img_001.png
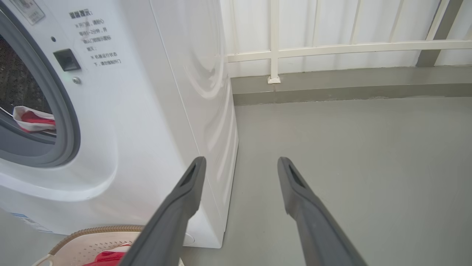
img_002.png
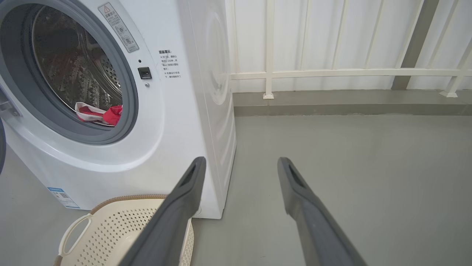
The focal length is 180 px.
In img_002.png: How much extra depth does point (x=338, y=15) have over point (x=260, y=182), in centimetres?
29.1 cm
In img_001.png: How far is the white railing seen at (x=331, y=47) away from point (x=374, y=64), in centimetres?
36.7 cm
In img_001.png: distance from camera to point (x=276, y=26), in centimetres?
88.7 cm
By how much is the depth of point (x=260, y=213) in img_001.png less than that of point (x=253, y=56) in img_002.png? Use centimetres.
64.8 cm
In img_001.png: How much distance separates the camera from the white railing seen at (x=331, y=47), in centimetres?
92.6 cm
